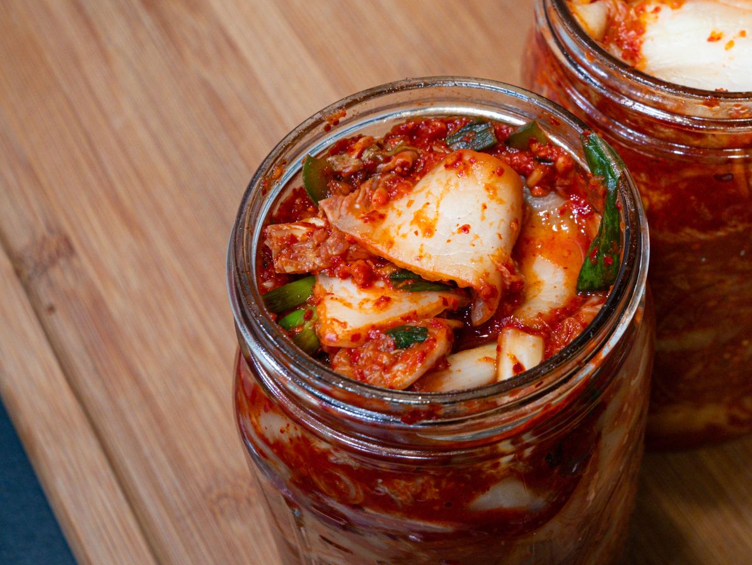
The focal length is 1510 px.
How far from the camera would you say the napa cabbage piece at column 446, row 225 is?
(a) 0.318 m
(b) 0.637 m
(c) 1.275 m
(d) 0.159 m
a
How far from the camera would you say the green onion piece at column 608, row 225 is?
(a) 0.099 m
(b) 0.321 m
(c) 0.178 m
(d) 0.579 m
b
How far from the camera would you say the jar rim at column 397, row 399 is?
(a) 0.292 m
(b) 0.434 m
a
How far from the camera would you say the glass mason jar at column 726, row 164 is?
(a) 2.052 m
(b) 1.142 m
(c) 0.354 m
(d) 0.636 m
c
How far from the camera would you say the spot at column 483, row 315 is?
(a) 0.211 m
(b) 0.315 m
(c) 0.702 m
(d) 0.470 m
b
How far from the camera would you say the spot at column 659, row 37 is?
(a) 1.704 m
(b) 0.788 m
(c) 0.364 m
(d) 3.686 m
c
